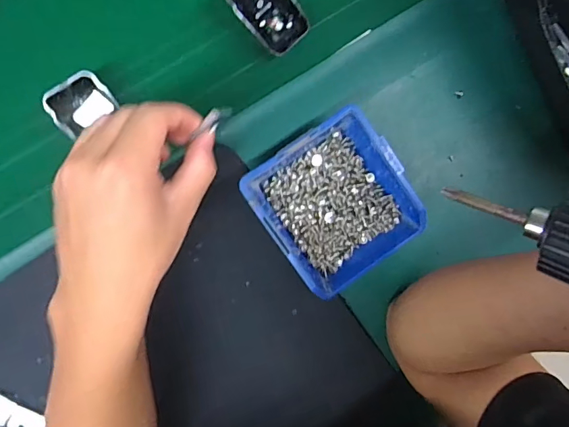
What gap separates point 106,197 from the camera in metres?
0.26

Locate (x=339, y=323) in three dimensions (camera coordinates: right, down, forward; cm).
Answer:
(5.2, 10.0, 41.5)

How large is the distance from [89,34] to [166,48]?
63 mm

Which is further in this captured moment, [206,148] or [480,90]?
[480,90]

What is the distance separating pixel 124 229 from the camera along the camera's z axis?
0.26 metres

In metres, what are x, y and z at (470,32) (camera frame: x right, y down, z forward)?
(0.174, -0.169, 0.405)

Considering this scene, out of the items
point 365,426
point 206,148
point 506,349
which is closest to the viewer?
point 506,349

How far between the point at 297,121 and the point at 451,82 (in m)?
0.15

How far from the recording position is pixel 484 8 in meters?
0.40

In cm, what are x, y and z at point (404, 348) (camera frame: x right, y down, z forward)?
(9.6, 10.6, 35.4)

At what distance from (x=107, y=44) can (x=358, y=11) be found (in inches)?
8.62

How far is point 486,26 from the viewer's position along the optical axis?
404mm

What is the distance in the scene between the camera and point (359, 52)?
0.41 metres

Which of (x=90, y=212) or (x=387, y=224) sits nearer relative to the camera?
(x=90, y=212)

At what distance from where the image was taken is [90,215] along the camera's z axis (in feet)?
0.86

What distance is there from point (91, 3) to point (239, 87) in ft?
0.46

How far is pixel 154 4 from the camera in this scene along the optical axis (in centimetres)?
40.9

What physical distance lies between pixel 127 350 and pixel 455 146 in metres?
0.32

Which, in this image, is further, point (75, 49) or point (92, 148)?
point (75, 49)

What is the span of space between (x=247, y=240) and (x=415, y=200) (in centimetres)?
15.4

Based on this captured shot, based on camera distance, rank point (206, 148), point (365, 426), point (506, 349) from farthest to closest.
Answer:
point (365, 426) > point (206, 148) > point (506, 349)

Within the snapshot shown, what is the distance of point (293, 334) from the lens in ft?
1.36

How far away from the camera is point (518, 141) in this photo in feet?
1.35
